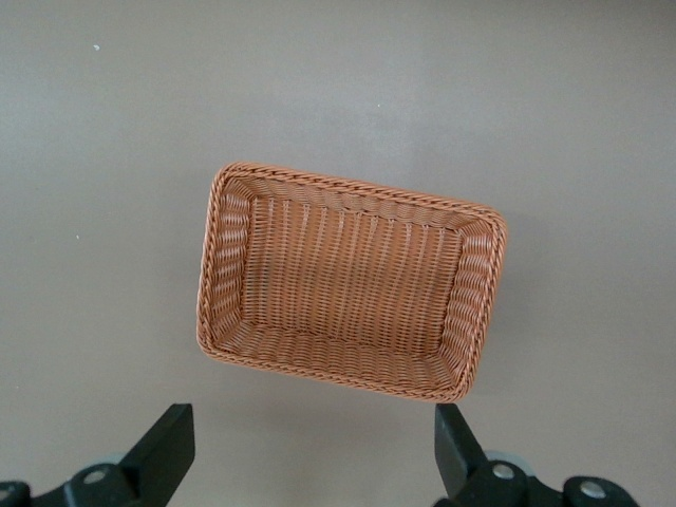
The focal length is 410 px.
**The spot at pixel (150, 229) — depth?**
About 54.4 cm

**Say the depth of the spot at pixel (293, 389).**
About 57.1 cm

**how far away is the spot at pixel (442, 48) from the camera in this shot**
About 49.0 cm

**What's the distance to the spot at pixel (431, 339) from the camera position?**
About 54.4 cm

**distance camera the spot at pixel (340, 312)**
About 54.5 cm

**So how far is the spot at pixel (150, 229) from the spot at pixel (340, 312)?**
About 27.6 cm

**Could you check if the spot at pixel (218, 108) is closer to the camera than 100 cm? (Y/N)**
Y

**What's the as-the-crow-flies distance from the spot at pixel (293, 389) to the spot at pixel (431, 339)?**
About 20.3 cm

